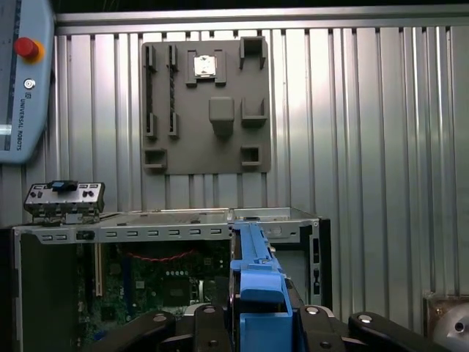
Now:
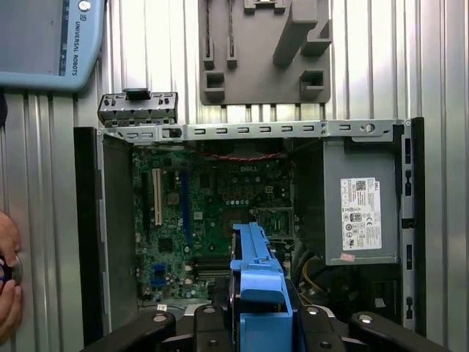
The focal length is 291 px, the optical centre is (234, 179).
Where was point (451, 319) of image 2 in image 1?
out of view
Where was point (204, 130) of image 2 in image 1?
[115, 233]
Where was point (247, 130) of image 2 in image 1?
[156, 233]
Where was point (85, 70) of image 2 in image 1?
[29, 145]
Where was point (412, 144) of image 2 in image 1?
[320, 243]
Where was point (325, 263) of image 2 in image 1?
out of view
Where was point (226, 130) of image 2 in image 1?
[136, 233]
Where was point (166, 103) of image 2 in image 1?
[90, 196]
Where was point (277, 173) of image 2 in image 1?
[217, 244]
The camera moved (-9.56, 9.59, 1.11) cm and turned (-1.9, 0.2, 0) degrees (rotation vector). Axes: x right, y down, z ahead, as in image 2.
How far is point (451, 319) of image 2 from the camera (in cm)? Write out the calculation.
In image 1: out of view, so can't triangulate
Estimated depth ≈ 47.8 cm
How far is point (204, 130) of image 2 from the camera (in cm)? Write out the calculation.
In image 1: (115, 233)
Lens distortion: small
Without the rotation = (115, 233) rotated by (1.9, -0.2, 0) degrees = (114, 223)
Parallax in y = 223 − 130 = 93 px
Pixels from centre = 223 − 179 = 44 px
Depth = (focal length × move down − pixels from centre × move ahead) ÷ parallax = (291 × 9.59 − 44 × 1.11) ÷ 93 = (2790.69 − 48.84) ÷ 93 = 2741.85 ÷ 93 = 29.5 cm
